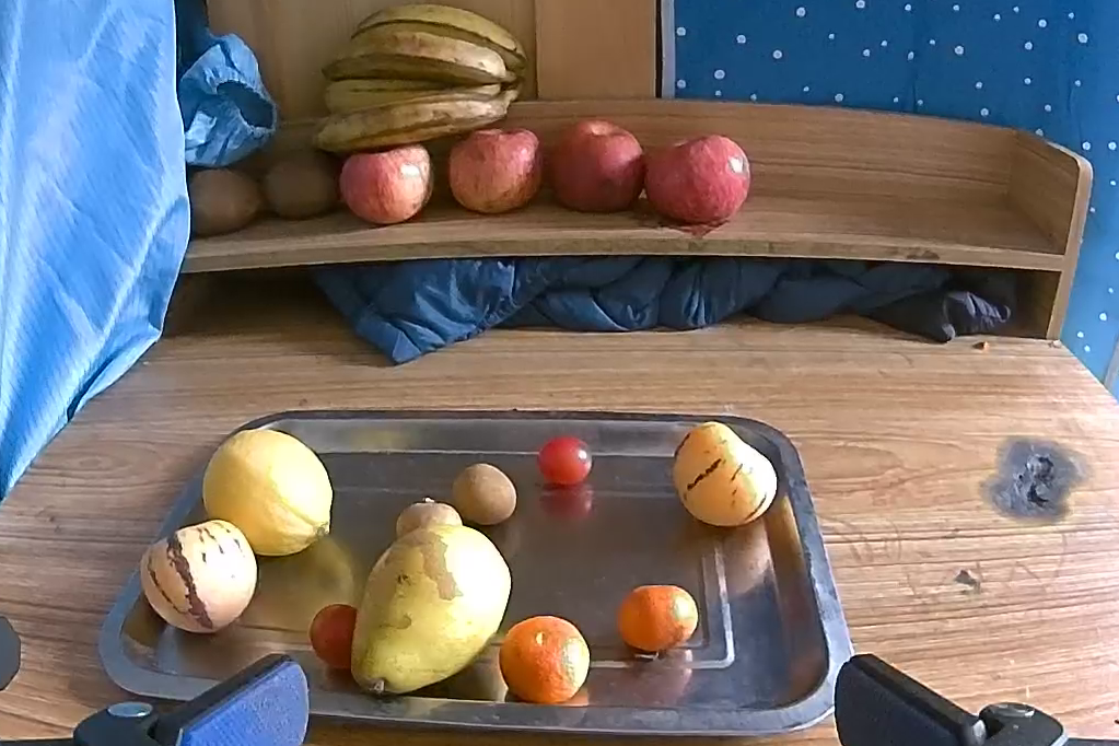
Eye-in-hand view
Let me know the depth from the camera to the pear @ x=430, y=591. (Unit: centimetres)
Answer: 28.1 cm
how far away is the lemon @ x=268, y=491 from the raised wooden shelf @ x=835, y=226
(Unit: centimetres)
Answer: 40.3 cm
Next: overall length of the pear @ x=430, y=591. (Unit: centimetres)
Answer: 7.0 cm
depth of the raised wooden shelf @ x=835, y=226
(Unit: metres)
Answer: 0.522 m
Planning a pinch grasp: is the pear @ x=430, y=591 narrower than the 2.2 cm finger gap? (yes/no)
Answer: No
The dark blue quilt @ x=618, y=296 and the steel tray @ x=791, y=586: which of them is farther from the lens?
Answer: The dark blue quilt
